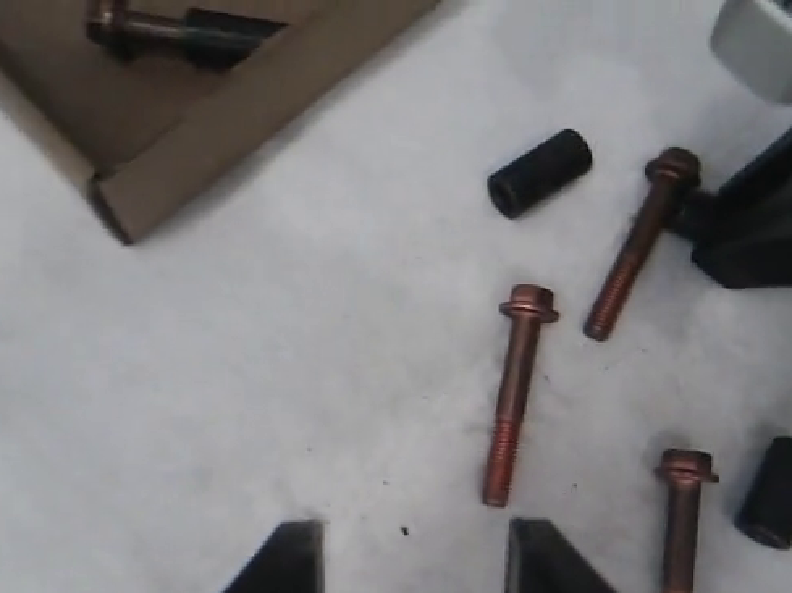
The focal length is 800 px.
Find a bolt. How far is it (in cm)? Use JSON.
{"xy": [513, 396], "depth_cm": 28.1}
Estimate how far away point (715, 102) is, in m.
0.33
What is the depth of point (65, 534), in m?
0.26
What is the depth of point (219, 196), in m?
0.29
